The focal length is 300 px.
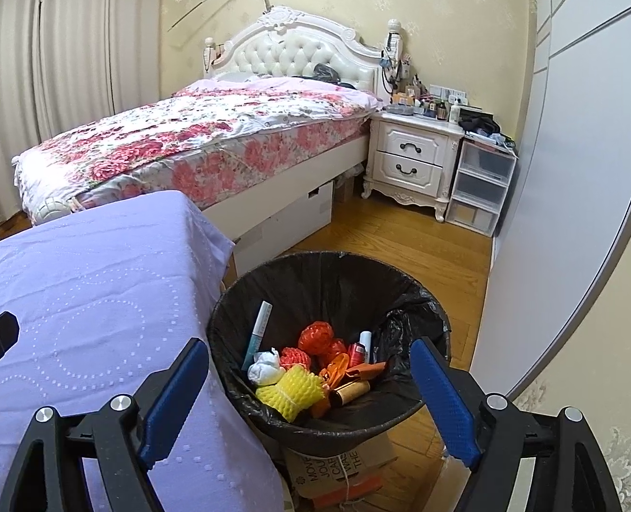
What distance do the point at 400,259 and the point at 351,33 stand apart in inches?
62.75

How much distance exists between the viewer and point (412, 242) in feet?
4.852

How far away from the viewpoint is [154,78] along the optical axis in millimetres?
2405

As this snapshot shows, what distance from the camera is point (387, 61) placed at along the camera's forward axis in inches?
63.25

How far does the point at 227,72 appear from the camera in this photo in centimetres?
217.3

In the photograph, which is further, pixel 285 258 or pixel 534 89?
pixel 534 89

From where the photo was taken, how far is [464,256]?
1400 millimetres

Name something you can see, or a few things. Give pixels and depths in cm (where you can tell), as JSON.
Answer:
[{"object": "wardrobe wall", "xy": [575, 194]}, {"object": "black bag", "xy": [387, 300], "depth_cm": 41.3}, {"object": "lilac cloth", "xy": [82, 300], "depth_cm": 22.7}, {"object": "yellow foam net", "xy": [293, 390]}, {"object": "white nightstand", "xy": [411, 160], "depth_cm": 156.8}, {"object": "cardboard box", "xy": [339, 474], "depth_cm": 38.8}]

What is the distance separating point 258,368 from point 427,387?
26.6 centimetres

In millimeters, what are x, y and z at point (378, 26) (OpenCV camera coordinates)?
(440, -1591, 1575)

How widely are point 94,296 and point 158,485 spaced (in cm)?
19.7

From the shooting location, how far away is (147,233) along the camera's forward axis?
0.323 m

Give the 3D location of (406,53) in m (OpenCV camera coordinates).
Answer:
(0.608, -1.349, 1.585)

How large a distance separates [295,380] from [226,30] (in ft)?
10.008

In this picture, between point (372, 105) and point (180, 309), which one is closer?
point (180, 309)

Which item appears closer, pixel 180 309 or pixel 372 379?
pixel 180 309

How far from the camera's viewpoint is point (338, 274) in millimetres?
432

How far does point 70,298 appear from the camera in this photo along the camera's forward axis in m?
0.229
